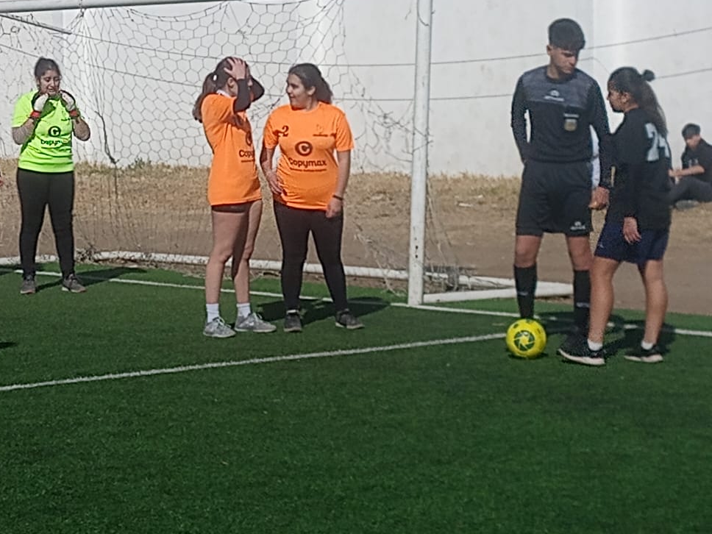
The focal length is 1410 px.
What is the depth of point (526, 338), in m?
9.023
